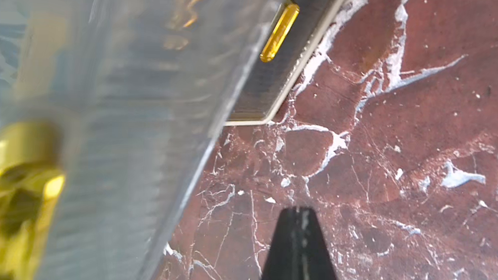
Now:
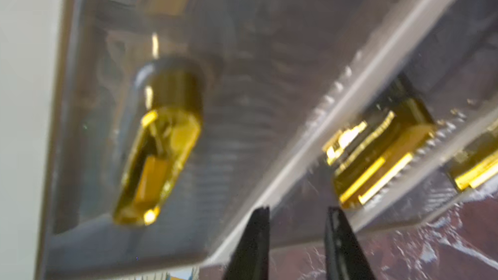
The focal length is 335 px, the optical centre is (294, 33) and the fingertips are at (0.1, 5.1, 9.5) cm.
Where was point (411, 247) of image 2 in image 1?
[270, 146]
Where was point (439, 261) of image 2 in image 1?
[285, 145]
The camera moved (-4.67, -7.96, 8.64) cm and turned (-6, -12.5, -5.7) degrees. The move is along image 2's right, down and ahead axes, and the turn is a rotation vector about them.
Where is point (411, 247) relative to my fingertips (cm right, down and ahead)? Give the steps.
In image 1: (270, 146)
Lens distortion: small
Corrected for the turn = (270, 146) rotated by (6, 12.5, 5.7) degrees = (334, 109)
Disparity in y = 109 - 247 = -138 px
Pixels from centre = 109 - 33 = 76 px
Depth = (focal length * move down - pixels from centre * move ahead) / disparity = (335 * (-7.96) - 76 * 8.64) / (-138) = (-2666.6 - 656.64) / (-138) = -3323.24 / (-138) = 24.1 cm
Right of the camera: about 8.5 cm
Down from the camera: about 14.4 cm
Offset = (right, down, depth) - fingertips = (8.5, 14.4, 24.1) - (0.1, 5.1, 9.5) = (8.4, 9.3, 14.6) cm
Would the fingertips close on that exact spot? no
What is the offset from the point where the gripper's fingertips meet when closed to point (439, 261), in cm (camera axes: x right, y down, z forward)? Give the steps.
In image 1: (285, 145)
Lens distortion: small
Corrected for the turn = (285, 145) rotated by (6, 12.5, 5.7) degrees = (349, 111)
Disparity in y = 111 - 261 = -150 px
Pixels from centre = 111 - 33 = 78 px
Depth = (focal length * move down - pixels from centre * move ahead) / disparity = (335 * (-7.96) - 78 * 8.64) / (-150) = (-2666.6 - 673.92) / (-150) = -3340.52 / (-150) = 22.3 cm
Right of the camera: about 9.7 cm
Down from the camera: about 14.2 cm
Offset = (right, down, depth) - fingertips = (9.7, 14.2, 22.3) - (0.1, 5.1, 9.5) = (9.6, 9.1, 12.8) cm
Would the fingertips close on that exact spot? no
